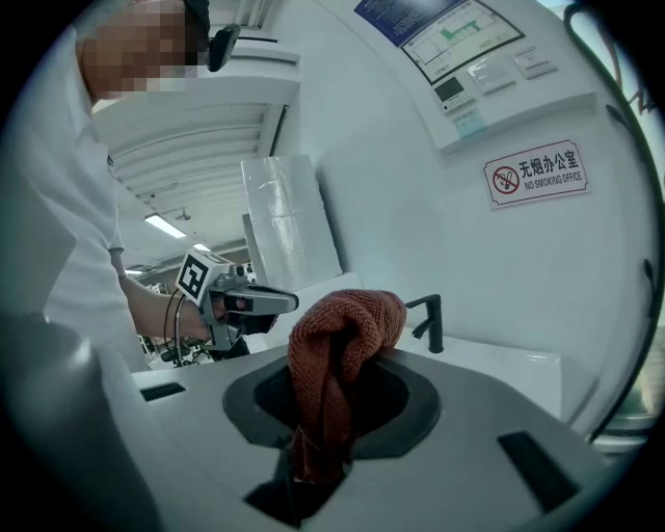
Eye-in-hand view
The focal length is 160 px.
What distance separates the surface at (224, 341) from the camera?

The depth is 20cm.

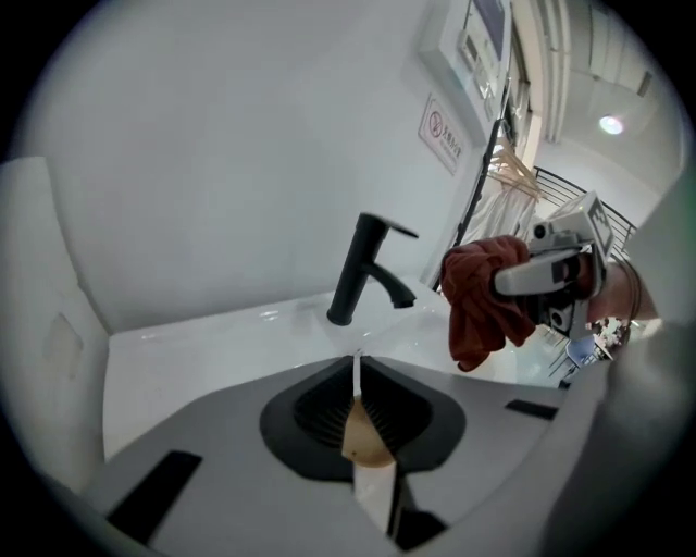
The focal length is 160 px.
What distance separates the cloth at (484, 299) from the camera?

The depth is 13cm.

